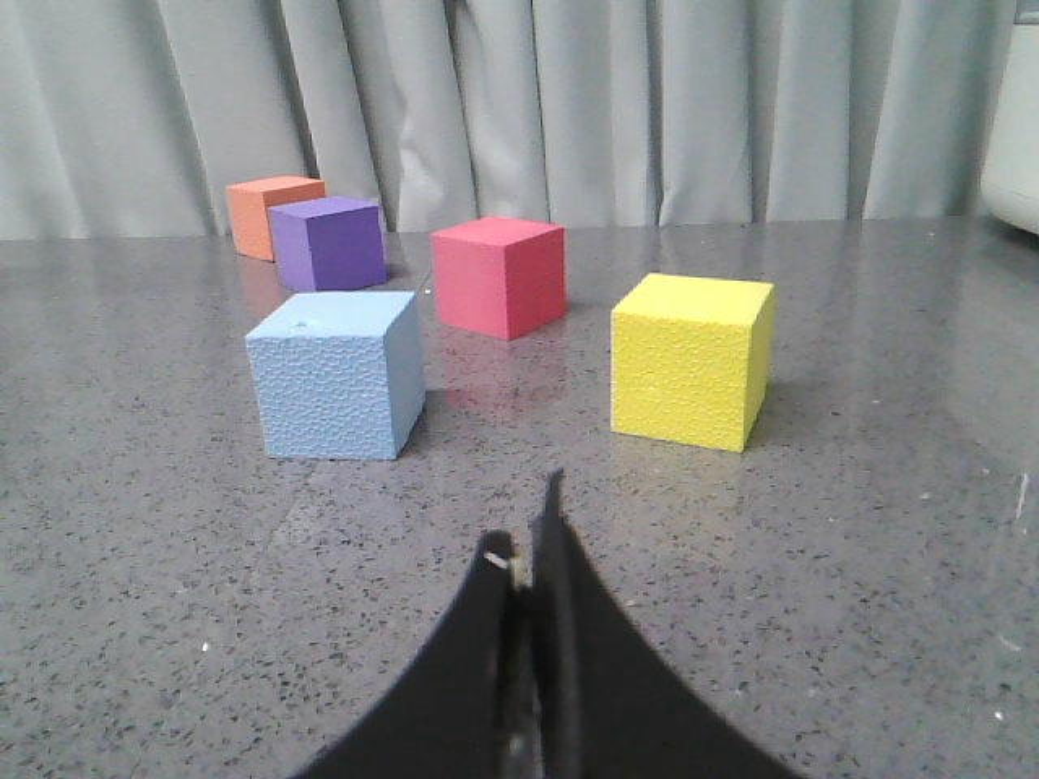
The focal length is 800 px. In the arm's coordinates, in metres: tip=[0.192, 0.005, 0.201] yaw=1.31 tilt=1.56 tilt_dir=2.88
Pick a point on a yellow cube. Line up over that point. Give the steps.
Yellow cube: pixel (690, 336)
Spot straight below the gripper: below the image
Offset right in the image ≈ 0.066 m
Offset up in the image ≈ 0.222 m
Image right, in the arm's axes = (cos(yaw), sin(yaw)) = (cos(1.31), sin(1.31)) = (0.258, 0.966)
Image up, in the arm's axes = (-sin(yaw), cos(yaw)) = (-0.966, 0.258)
Move = offset right × image right + offset up × image up = 0.066 × (0.258, 0.966) + 0.222 × (-0.966, 0.258) = (-0.197, 0.121) m
New position = tip + move = (0.192, 0.005) + (-0.197, 0.121) = (-0.005, 0.126) m
Length of the move = √((-0.197)² + 0.121²) = 0.231 m
Lined up before the move (within 0.02 m)? 0.231 ≥ 0.02, so no
